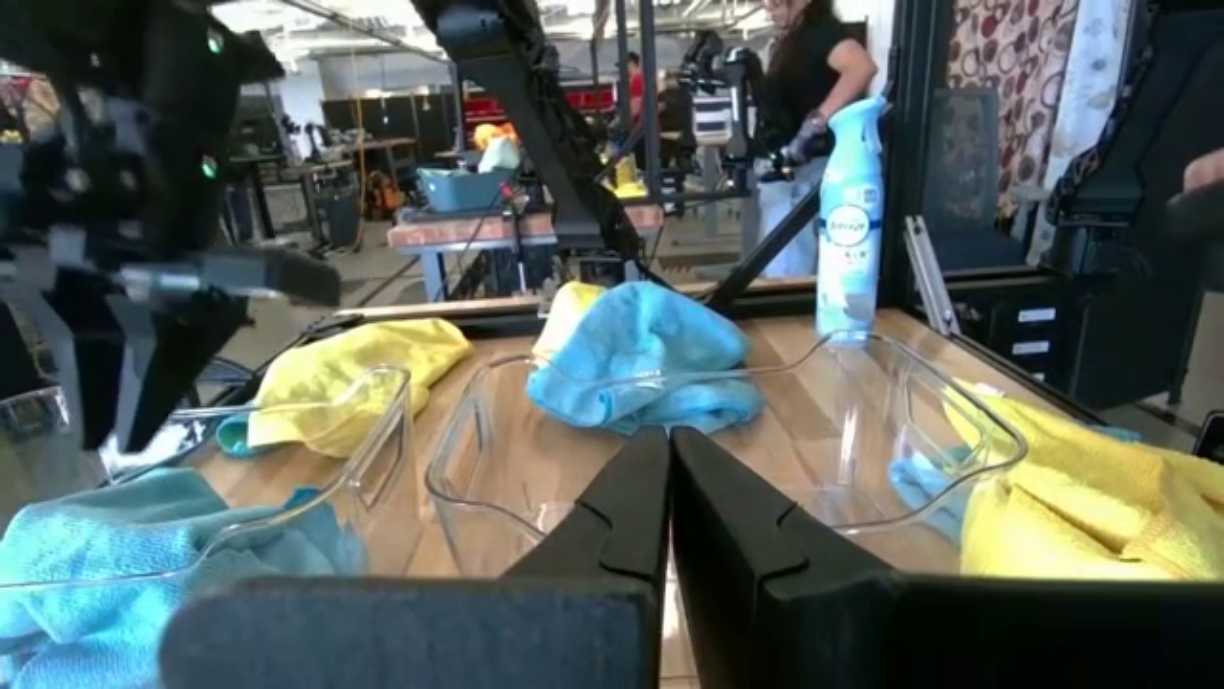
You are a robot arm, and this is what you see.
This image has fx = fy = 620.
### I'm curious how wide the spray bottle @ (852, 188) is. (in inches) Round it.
That'd be about 2 in.

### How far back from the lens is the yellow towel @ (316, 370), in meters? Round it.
About 0.59 m.

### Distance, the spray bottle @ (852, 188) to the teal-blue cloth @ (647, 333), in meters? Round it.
It comes to 0.25 m.

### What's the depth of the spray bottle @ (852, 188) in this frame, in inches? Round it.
Roughly 23 in from the viewpoint.

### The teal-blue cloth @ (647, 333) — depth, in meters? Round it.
Around 0.57 m.

